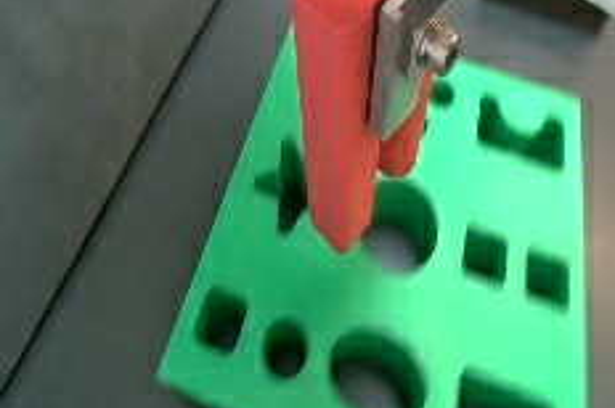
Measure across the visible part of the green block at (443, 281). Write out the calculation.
Physical span ~ 22.9 cm
Edges: (222, 204), (585, 331)
Span in pixels = sqrt((585 - 222)**2 + (331 - 204)**2) = 385 px
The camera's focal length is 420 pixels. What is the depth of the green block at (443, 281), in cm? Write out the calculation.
Distance from the camera = focal length * physical span / span in pixels = 420 * 22.9 / 385 = 25.0 cm
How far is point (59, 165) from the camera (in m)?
0.295
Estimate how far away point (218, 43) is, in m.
0.396
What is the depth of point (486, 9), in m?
0.425
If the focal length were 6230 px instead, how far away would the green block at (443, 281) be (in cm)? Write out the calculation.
Distance from the camera = focal length * physical span / span in pixels = 6230 * 22.9 / 385 = 370.6 cm
